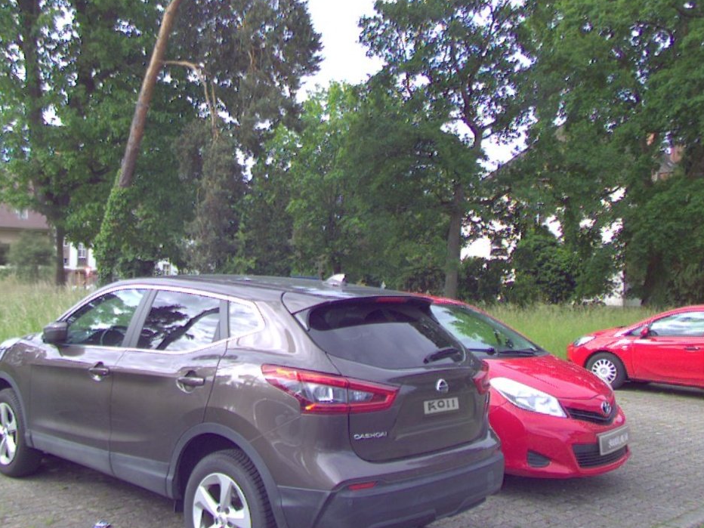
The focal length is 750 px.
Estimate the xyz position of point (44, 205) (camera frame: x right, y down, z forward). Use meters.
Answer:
(-12.95, -2.40, 30.14)

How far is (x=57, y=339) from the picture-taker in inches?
200

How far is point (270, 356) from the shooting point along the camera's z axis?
3.78 m

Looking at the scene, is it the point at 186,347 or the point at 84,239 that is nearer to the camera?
the point at 186,347

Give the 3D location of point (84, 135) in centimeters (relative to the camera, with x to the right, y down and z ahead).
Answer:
(-1079, -505, 2915)

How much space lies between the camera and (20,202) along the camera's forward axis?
30315 millimetres

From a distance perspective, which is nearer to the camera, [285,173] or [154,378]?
[154,378]

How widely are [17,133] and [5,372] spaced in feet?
83.8

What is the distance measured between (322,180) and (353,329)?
2104 inches

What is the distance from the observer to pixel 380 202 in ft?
121

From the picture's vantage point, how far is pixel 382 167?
44468mm

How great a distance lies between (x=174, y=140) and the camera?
2763cm

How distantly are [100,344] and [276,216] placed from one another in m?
53.8

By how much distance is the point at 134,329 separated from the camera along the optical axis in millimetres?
4602

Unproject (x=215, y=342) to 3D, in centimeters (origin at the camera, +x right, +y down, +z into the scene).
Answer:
(-75, 41, 404)

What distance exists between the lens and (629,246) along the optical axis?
139ft

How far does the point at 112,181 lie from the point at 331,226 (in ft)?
102

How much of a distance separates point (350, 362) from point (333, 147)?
52.7 m

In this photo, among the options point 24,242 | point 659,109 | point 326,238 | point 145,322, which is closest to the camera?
point 145,322

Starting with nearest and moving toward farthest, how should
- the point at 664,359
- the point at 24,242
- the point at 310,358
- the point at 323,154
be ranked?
the point at 310,358 < the point at 664,359 < the point at 24,242 < the point at 323,154

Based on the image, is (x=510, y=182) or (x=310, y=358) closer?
(x=310, y=358)

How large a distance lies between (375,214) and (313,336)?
32069 mm

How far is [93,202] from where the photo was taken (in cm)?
2900
